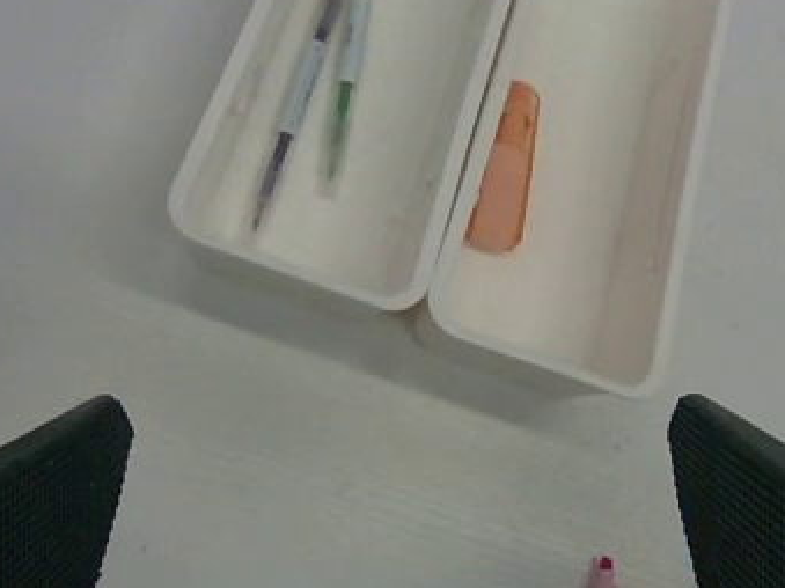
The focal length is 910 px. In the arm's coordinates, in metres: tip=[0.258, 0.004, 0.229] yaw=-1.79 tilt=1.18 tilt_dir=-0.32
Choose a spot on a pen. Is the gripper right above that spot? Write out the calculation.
Pen: pixel (313, 56)
Going straight down, the gripper lands at: (269, 546)
Offset right in the picture ≈ 0.005 m
Offset up in the picture ≈ 0.212 m
Picture right, in the arm's axes = (cos(yaw), sin(yaw)) = (cos(-1.79), sin(-1.79)) = (-0.217, -0.976)
Picture up, in the arm's axes = (-sin(yaw), cos(yaw)) = (0.976, -0.217)
Move = offset right × picture right + offset up × picture up = 0.005 × (-0.217, -0.976) + 0.212 × (0.976, -0.217) = (0.206, -0.051) m
Goal = tip + move = (0.258, 0.004) + (0.206, -0.051) = (0.464, -0.047) m
Distance to move = √(0.206² + (-0.051)²) = 0.212 m
Lined up (within 0.02 m)? 0.212 ≥ 0.02, so no
